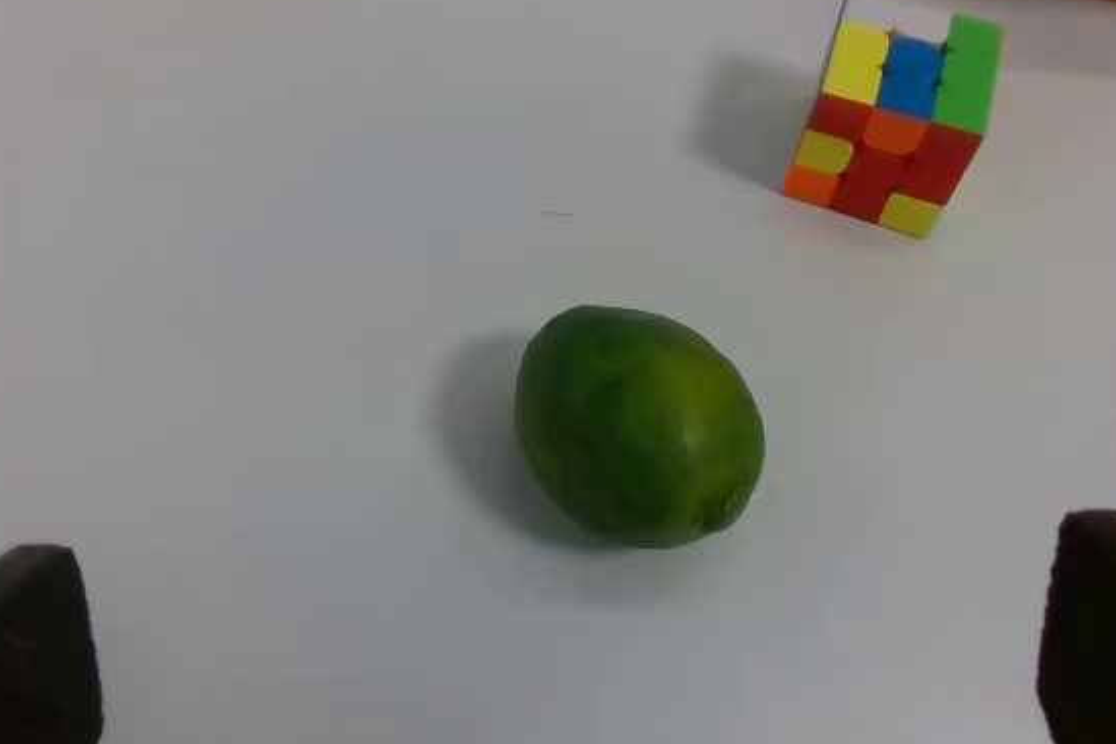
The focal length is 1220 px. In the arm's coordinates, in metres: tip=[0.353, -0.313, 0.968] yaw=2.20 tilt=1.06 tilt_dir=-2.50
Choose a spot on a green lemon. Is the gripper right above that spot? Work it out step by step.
Green lemon: at (641, 425)
Going straight down, the gripper lands: below the image
Gap right in the image ≈ 0.020 m
Gap up in the image ≈ 0.103 m
Image right, in the arm's axes = (cos(yaw), sin(yaw)) = (cos(2.20), sin(2.20)) = (-0.589, 0.808)
Image up, in the arm's axes = (-sin(yaw), cos(yaw)) = (-0.808, -0.589)
Move = gap right * image right + gap up * image up = 0.020 * (-0.589, 0.808) + 0.103 * (-0.808, -0.589) = (-0.095, -0.045) m
Target = tip + move = (0.353, -0.313) + (-0.095, -0.045) = (0.258, -0.358) m
Length of the move = sqrt((-0.095)^2 + (-0.045)^2) = 0.105 m
Lined up (within 0.02 m)? 0.105 >= 0.02, so no
